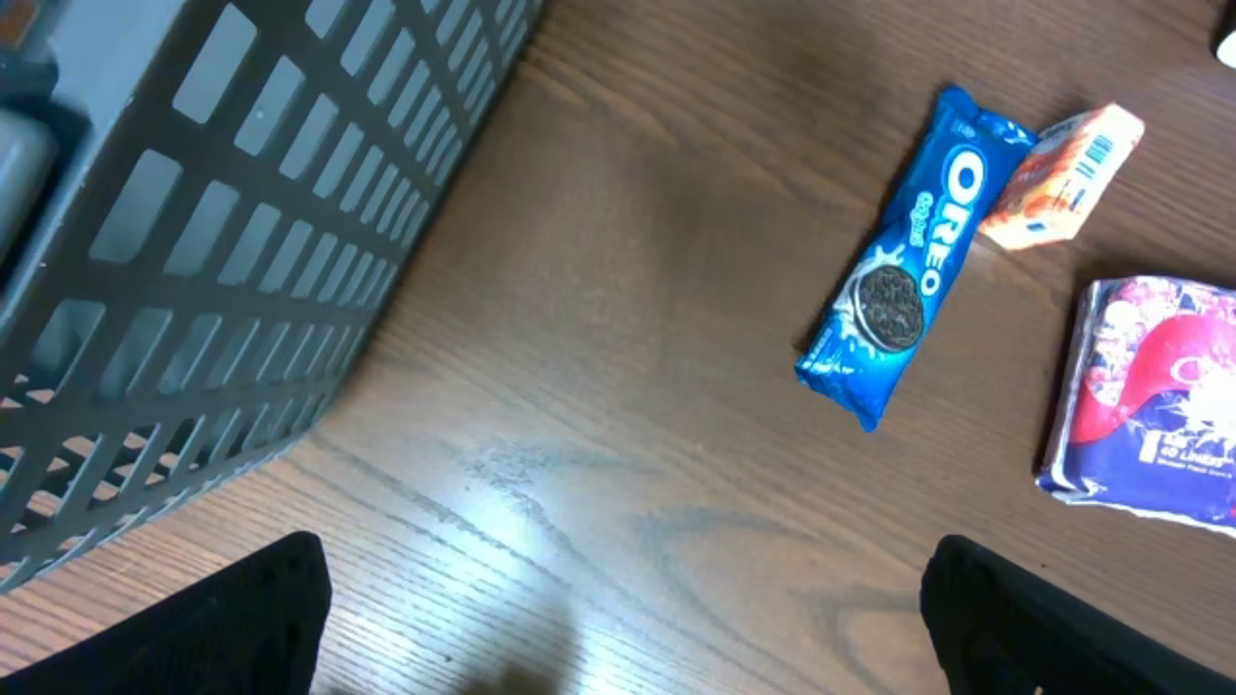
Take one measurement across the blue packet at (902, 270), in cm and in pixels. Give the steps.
Actual size ≈ 19.1 cm
Edge pixels: (831, 397), (991, 112)
Size in pixels = sqrt((991 - 831)^2 + (397 - 112)^2) = 327 px
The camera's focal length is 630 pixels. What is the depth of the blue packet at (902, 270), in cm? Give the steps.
Distance = focal length * actual size / size in pixels = 630 * 19.1 / 327 = 36.8 cm
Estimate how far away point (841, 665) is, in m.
0.363
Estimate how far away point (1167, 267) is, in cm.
37.4
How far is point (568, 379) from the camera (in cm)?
36.9
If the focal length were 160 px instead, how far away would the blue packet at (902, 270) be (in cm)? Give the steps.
Distance = focal length * actual size / size in pixels = 160 * 19.1 / 327 = 9.3 cm
